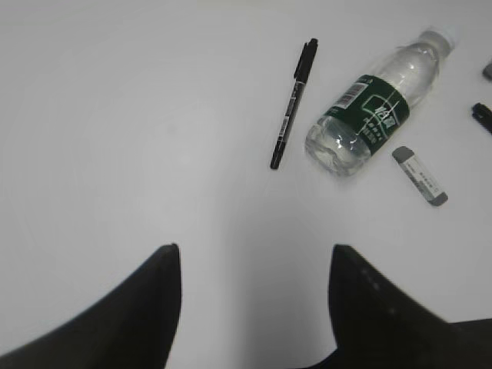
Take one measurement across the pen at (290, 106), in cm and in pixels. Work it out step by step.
Real span ≈ 13.8 cm
Opposite edges: (270, 167), (313, 38)
Span in pixels = √((313 - 270)² + (167 - 38)²) = 136 px
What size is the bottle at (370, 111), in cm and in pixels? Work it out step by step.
Real span ≈ 16.6 cm
Opposite edges: (320, 163), (448, 31)
Span in pixels = √((448 - 320)² + (163 - 31)²) = 184 px
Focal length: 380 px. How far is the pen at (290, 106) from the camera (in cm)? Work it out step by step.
Distance = focal length × real span / span in pixels = 380 × 13.8 / 136 = 38.6 cm
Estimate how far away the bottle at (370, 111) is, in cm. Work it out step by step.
Distance = focal length × real span / span in pixels = 380 × 16.6 / 184 = 34.3 cm
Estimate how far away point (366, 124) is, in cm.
32.3
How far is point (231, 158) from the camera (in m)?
0.373
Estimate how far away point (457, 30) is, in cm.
39.7
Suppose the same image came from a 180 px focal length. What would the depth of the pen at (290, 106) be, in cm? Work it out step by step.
Distance = focal length × real span / span in pixels = 180 × 13.8 / 136 = 18.3 cm
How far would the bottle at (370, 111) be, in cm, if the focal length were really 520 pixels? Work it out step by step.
Distance = focal length × real span / span in pixels = 520 × 16.6 / 184 = 46.9 cm
